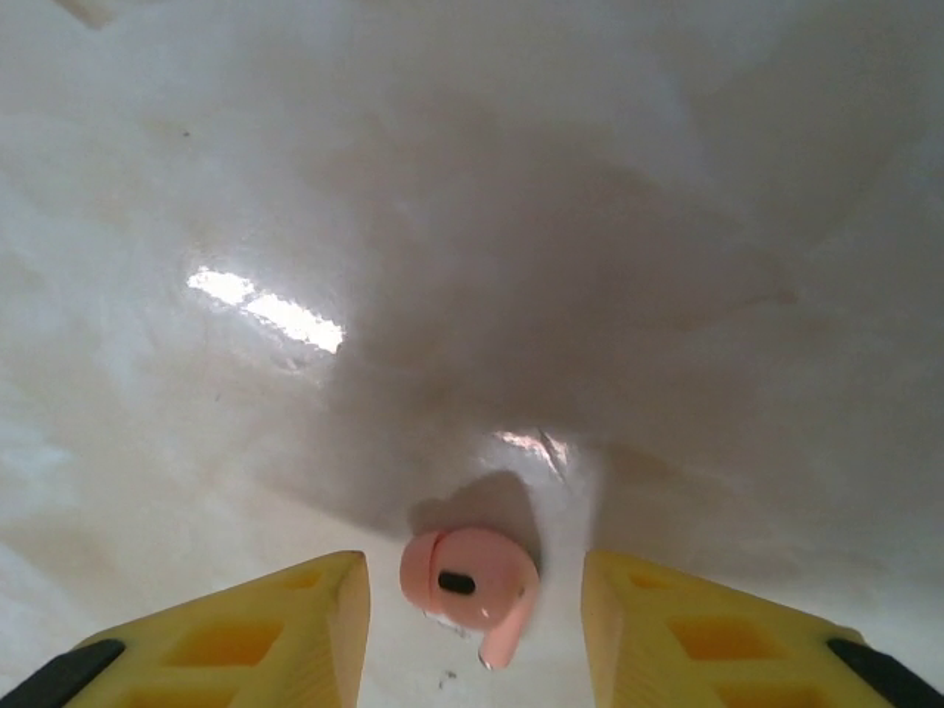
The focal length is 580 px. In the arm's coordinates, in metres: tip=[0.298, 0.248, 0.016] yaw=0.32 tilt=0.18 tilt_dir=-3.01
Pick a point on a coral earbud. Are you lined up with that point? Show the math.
Coral earbud: pixel (474, 575)
Going straight down, the gripper lands at: (476, 579)
Offset right in the image: about 0.000 m
Offset up in the image: about 0.005 m
Image right, in the arm's axes = (cos(yaw), sin(yaw)) = (cos(0.32), sin(0.32)) = (0.949, 0.315)
Image up, in the arm's axes = (-sin(yaw), cos(yaw)) = (-0.315, 0.949)
Move = offset right * image right + offset up * image up = 0.000 * (0.949, 0.315) + 0.005 * (-0.315, 0.949) = (-0.002, 0.005) m
New position = tip + move = (0.298, 0.248) + (-0.002, 0.005) = (0.296, 0.253) m
Distance to move = sqrt((-0.002)^2 + 0.005^2) = 0.005 m
Lined up (within 0.02 m)? 0.005 < 0.02, so yes
